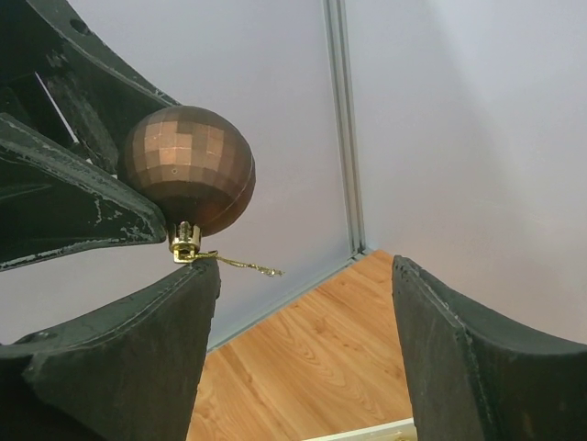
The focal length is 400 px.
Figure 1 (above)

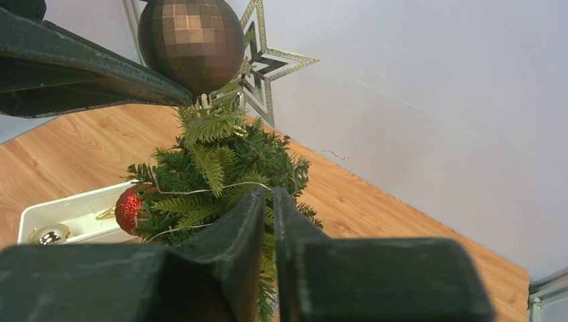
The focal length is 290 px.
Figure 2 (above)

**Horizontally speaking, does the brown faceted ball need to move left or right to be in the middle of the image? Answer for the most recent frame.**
Right

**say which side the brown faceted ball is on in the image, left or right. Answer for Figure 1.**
Left

